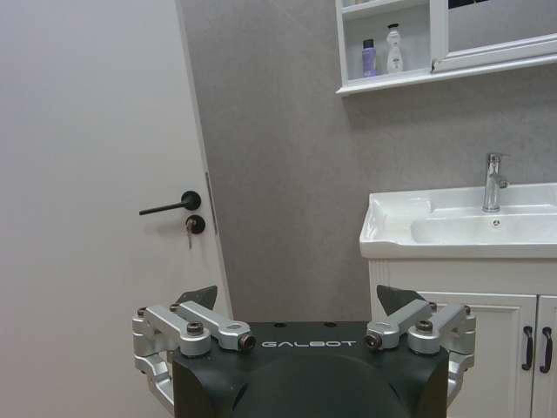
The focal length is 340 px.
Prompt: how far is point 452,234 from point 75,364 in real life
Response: approx 126.3 cm

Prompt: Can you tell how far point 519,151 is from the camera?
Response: Roughly 111.4 cm from the viewpoint.

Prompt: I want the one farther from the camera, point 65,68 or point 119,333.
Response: Point 119,333 is farther.

